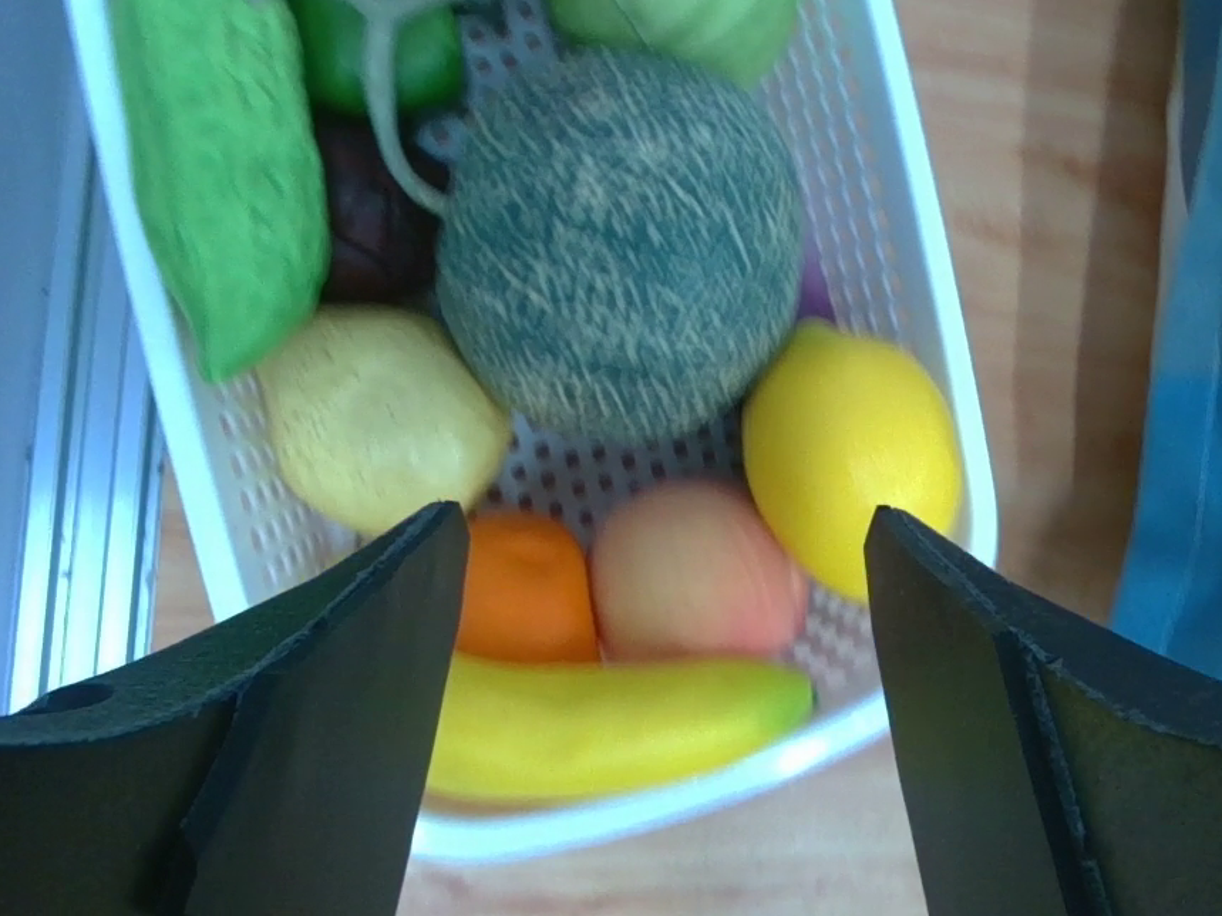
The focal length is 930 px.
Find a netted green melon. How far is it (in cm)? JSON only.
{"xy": [619, 246], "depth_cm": 24.3}
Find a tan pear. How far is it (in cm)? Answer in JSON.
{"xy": [379, 417], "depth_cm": 27.0}
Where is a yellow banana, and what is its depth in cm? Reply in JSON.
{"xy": [613, 727], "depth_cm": 25.4}
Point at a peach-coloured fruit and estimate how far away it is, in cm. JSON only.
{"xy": [694, 568], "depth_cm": 29.0}
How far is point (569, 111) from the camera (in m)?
0.25
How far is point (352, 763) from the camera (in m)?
0.10
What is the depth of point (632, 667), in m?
0.27
